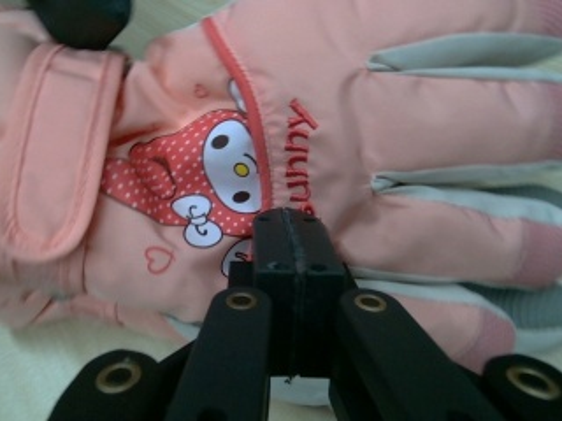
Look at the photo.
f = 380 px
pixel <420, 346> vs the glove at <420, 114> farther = The glove at <420, 114>.
